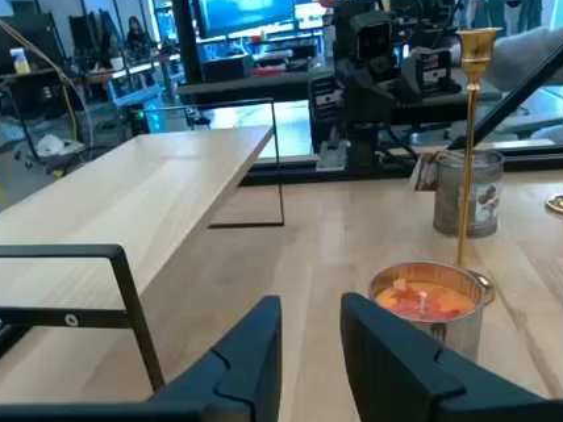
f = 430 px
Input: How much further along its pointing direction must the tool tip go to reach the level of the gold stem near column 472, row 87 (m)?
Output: 0.277
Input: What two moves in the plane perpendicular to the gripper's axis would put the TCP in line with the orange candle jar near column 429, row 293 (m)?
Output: 0.107 right, 0.091 down
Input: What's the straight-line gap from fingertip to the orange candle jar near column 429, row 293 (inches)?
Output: 9.0
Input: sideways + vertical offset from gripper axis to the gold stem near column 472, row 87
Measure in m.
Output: 0.159 right, 0.050 up
